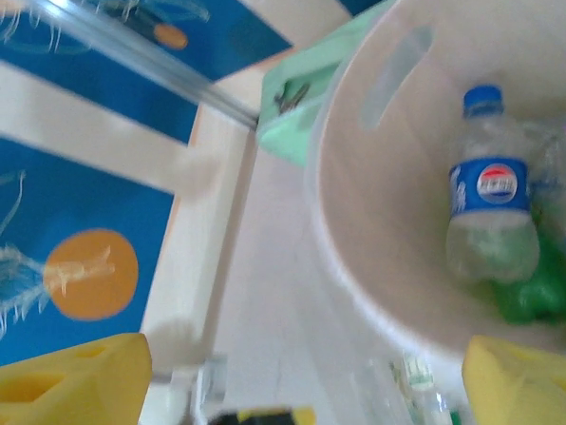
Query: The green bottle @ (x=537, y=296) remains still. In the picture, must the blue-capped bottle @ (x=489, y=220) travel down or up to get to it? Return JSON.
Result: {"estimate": "down"}
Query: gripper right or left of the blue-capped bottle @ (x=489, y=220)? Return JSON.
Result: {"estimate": "left"}
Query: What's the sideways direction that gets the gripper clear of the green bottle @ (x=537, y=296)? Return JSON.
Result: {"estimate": "left"}
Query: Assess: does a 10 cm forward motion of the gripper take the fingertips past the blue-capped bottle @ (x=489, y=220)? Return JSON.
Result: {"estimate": false}
